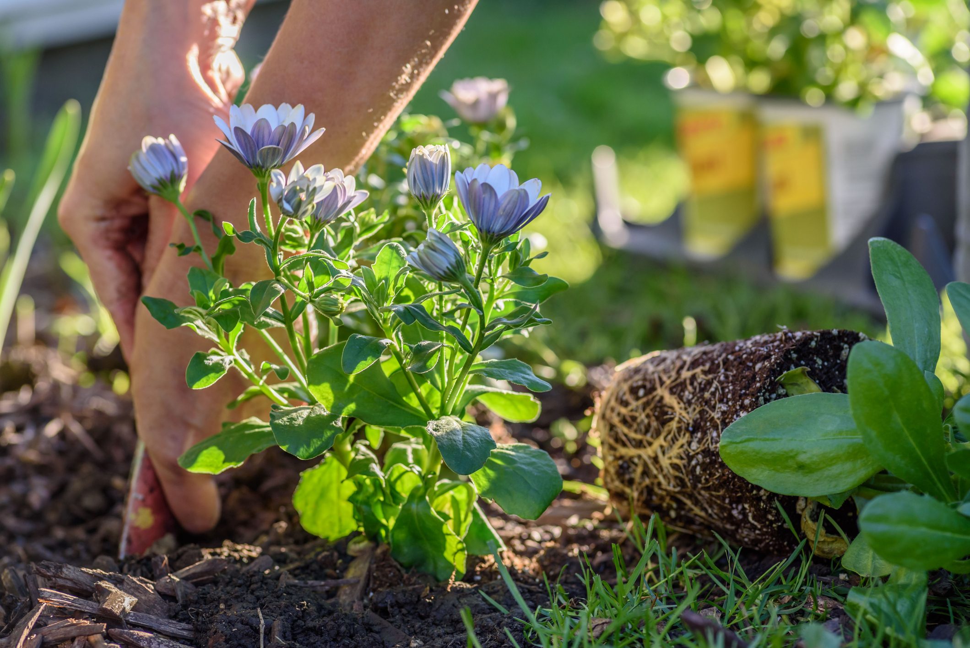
Input: Any idea how wide the green leaf at (897, 416) is in centimetres?
Output: 2.8
Input: Seen from the camera, which is farther off, the green leaf at (897, 416) or the osteospermum plant at (383, 364)?
Output: osteospermum plant
Input: Does the clod of soil stretch wider than 6 cm?
Output: Yep.
Input: Report the depth value at the clod of soil. (Unit: centimetres)
Output: 54.6
